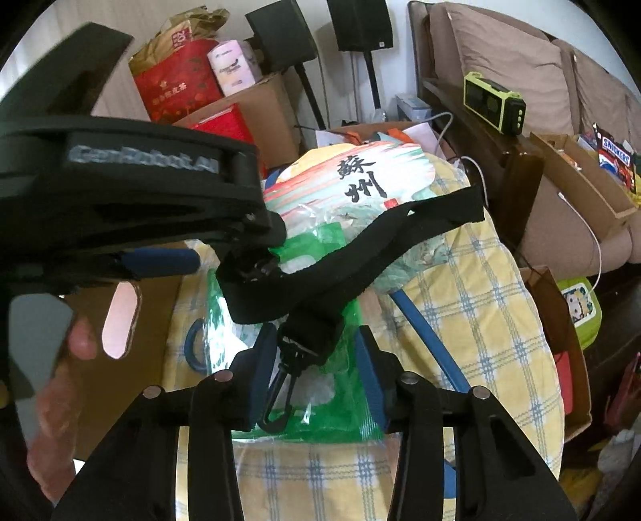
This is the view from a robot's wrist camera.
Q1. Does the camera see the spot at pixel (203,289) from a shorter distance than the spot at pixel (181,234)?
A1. no

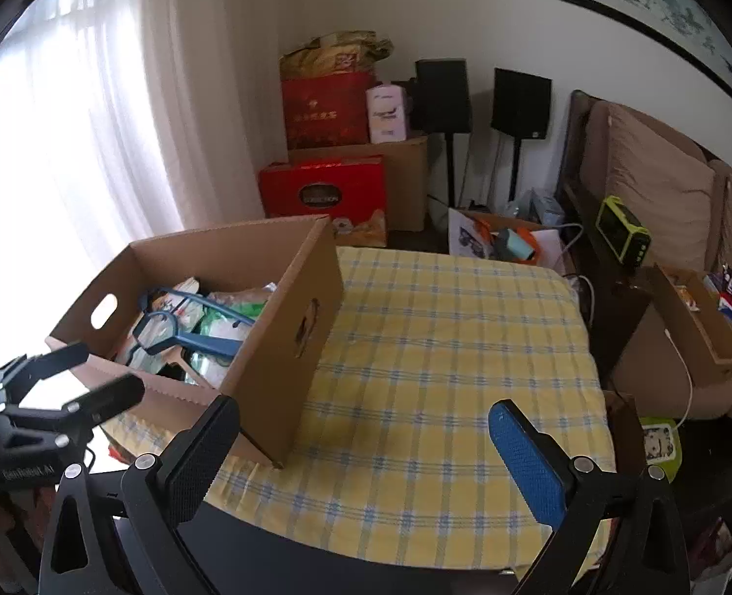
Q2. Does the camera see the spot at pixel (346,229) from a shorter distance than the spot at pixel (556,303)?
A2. no

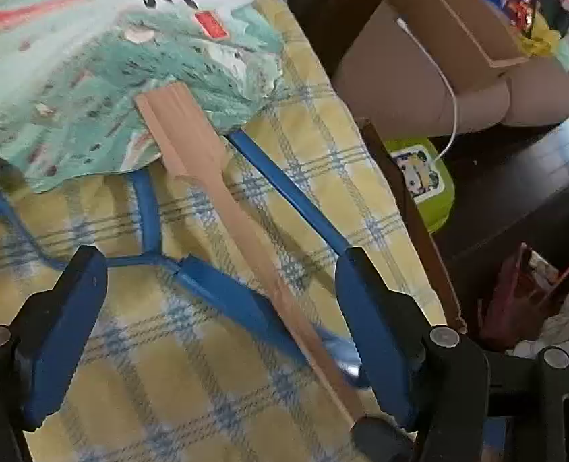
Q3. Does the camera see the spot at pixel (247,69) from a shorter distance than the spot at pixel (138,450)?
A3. no

